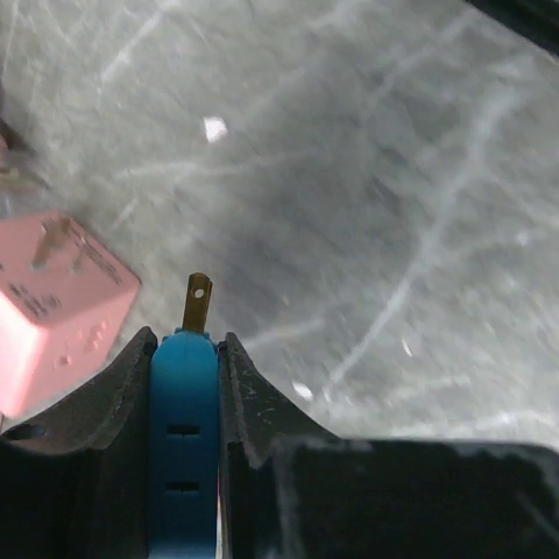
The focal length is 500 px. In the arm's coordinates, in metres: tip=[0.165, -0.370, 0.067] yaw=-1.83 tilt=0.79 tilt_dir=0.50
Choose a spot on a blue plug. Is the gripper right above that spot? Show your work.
Blue plug: pixel (184, 455)
Where the gripper would land: (279, 289)
Error right in the image ≈ 0.028 m (measured parallel to the ground, though from here the point appears left of the landing spot)
Error up in the image ≈ -0.003 m
Image right, in the arm's axes = (cos(yaw), sin(yaw)) = (cos(-1.83), sin(-1.83)) = (-0.256, -0.967)
Image up, in the arm's axes = (-sin(yaw), cos(yaw)) = (0.967, -0.256)
Move = error right × image right + error up × image up = 0.028 × (-0.256, -0.967) + (-0.003) × (0.967, -0.256) = (-0.010, -0.026) m
Target = tip + move = (0.165, -0.370) + (-0.010, -0.026) = (0.155, -0.396) m
Distance to move = √((-0.010)² + (-0.026)²) = 0.028 m
Lined up (within 0.02 m)? 0.028 ≥ 0.02, so no
